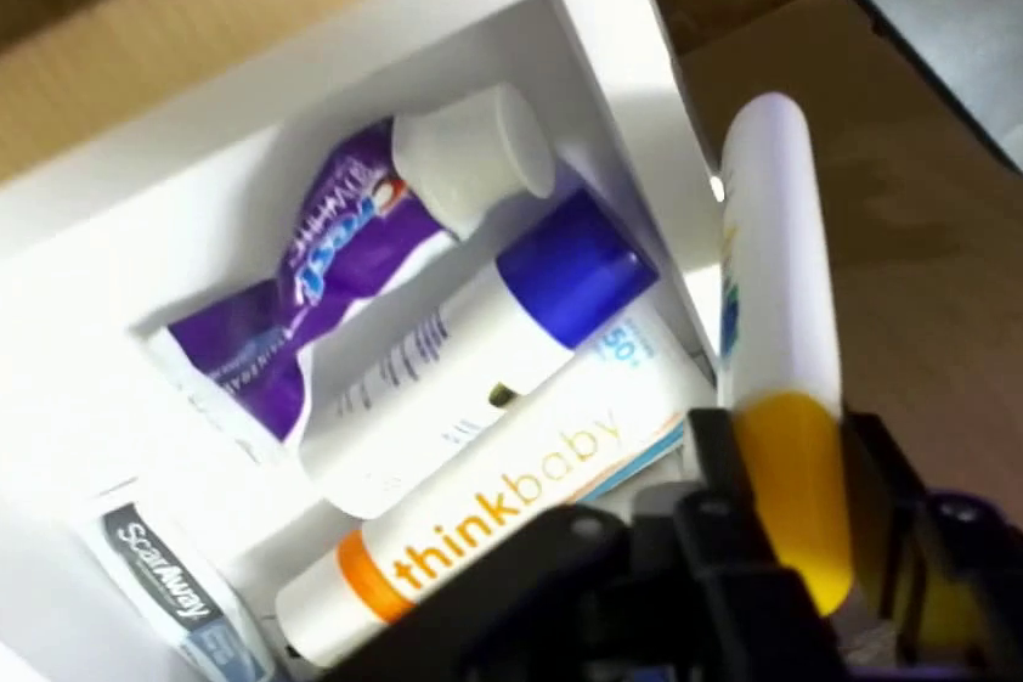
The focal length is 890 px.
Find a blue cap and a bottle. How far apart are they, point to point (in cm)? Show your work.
Blue cap: at (571, 269), depth ≈ 25.1 cm
Bottle: at (491, 344), depth ≈ 25.4 cm
Difference in the image plane ≈ 3.1 cm
Depth difference = 25.4 - 25.1 = 0.3 cm
Distance = √(difference in the image plane² + depth difference²) = √(3.1² + 0.3²) = 3.1 cm
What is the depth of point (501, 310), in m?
0.252
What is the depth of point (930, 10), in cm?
26.4
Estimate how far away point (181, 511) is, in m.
0.295
